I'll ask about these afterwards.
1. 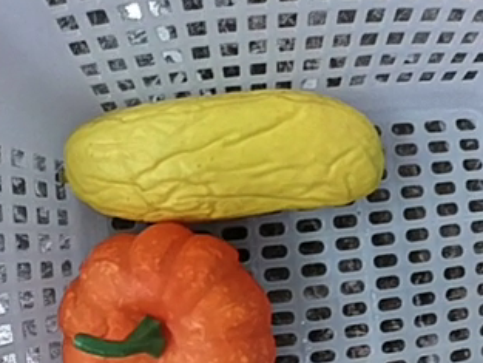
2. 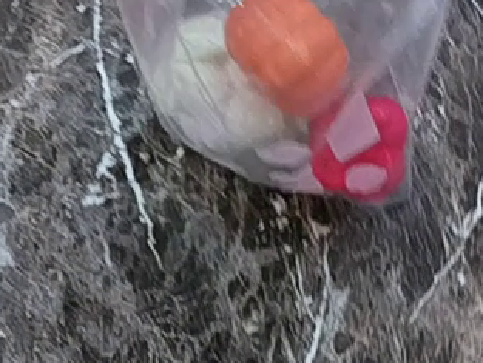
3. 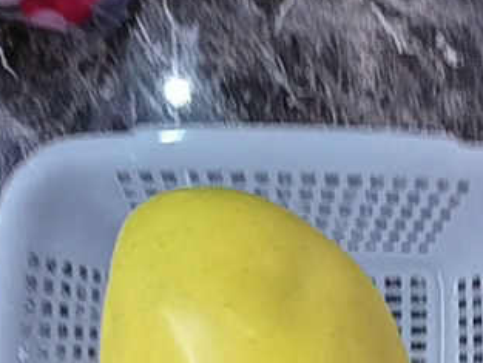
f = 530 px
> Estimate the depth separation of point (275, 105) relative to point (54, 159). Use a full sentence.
Depth-wise, point (275, 105) exceeds point (54, 159) by 0.117 m.
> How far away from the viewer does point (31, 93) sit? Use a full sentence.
In this image, the depth of point (31, 93) is roughly 0.352 m.
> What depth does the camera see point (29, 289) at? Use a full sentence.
The camera is separated from point (29, 289) by 0.221 m.
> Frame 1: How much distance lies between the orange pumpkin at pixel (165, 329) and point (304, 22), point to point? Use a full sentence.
The straight-line distance between the orange pumpkin at pixel (165, 329) and point (304, 22) is 0.112 m.
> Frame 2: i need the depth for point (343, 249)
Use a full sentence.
Along the camera's viewing axis, point (343, 249) is 0.385 m out.
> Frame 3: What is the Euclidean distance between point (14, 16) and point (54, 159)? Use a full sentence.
Point (14, 16) and point (54, 159) sit about 0.195 m from each other.
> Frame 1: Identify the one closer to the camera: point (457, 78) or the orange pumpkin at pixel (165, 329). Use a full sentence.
Looking at point (457, 78) and the orange pumpkin at pixel (165, 329), the camera sits closer to the orange pumpkin at pixel (165, 329).
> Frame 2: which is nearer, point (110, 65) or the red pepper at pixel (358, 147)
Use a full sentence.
Of point (110, 65) and the red pepper at pixel (358, 147), the camera is closer to the red pepper at pixel (358, 147).
